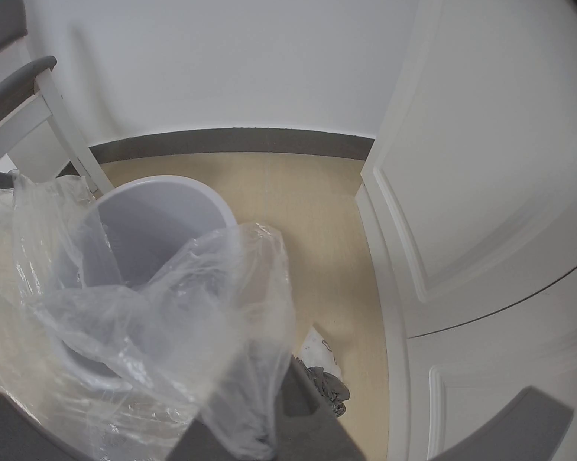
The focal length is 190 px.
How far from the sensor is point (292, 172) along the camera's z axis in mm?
601

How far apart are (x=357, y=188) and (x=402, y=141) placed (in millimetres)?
278

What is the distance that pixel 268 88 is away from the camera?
48.0cm

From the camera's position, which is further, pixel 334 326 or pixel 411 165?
pixel 334 326

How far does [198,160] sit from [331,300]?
0.595 m

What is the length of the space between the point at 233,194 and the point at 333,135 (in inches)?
15.03

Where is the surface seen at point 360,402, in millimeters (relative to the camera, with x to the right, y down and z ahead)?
(145, 311, 270)

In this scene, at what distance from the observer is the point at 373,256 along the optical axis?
1.439 feet

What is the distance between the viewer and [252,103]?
0.511 m

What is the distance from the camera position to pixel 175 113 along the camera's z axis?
0.497 m

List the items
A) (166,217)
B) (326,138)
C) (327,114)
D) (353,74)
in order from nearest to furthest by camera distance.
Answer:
(166,217)
(353,74)
(327,114)
(326,138)

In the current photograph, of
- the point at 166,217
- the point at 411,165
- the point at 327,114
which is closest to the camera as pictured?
the point at 166,217

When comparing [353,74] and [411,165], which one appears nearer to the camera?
[411,165]

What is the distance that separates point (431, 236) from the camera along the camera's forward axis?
25.2cm

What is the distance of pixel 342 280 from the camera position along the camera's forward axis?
41.2 cm

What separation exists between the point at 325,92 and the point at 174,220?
0.537 m

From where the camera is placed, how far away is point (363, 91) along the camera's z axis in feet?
1.602

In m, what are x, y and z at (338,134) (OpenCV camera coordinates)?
(0.170, -0.317, 0.604)

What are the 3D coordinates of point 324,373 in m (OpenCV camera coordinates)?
(0.050, 0.173, 0.200)

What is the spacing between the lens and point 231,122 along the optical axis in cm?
55.5

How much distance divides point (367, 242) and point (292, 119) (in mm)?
428

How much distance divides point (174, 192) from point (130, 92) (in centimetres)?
56.0

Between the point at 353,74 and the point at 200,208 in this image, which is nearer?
the point at 200,208
